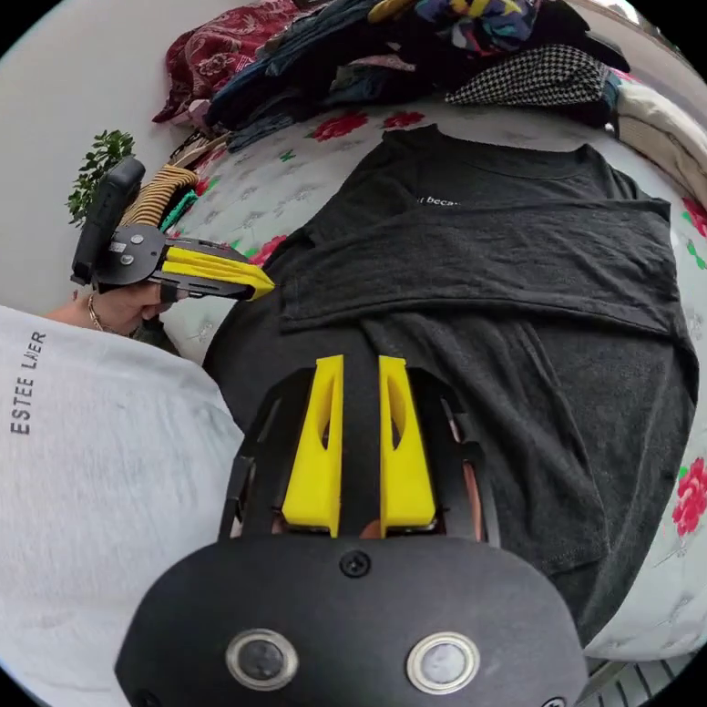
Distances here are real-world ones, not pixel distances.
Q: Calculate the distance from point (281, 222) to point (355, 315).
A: 28 cm
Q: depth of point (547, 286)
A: 22 cm
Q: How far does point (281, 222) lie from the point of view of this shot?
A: 43 cm
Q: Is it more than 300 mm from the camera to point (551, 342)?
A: Nope
